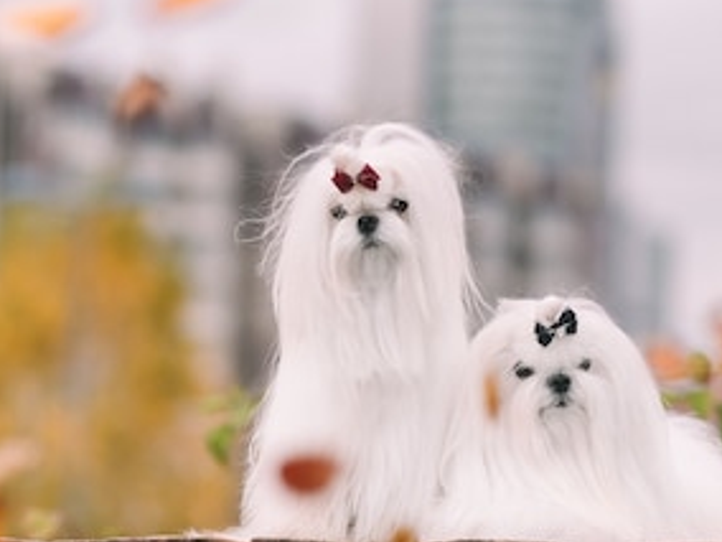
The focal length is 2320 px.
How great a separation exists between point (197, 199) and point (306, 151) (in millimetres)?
57614

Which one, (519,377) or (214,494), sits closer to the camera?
(519,377)

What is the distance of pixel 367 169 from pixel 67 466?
26282 mm

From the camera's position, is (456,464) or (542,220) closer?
(456,464)

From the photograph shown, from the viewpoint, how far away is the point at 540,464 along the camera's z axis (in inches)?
128

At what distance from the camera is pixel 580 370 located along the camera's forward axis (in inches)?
130

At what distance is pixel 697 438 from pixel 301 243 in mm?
851

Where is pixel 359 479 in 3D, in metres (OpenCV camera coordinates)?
(0.00, 0.29, 3.20)

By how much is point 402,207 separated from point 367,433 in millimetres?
331

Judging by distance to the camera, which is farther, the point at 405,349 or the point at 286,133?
the point at 286,133

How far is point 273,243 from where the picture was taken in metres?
3.58

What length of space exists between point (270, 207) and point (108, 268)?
31289 millimetres

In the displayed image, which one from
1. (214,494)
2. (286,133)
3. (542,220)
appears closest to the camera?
(214,494)

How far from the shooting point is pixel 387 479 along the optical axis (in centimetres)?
319

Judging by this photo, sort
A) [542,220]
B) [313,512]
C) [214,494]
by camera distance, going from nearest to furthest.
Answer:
1. [313,512]
2. [214,494]
3. [542,220]

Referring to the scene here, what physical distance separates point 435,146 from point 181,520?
2540 centimetres

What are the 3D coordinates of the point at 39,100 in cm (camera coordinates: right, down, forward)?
(-812, -430, 5903)

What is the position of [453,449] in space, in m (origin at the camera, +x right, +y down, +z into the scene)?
(0.13, 0.25, 3.27)

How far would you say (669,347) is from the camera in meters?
6.00

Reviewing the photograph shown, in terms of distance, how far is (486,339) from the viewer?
10.9ft

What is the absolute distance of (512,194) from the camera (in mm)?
70906

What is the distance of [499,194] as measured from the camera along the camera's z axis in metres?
70.4

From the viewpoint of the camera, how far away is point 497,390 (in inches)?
130
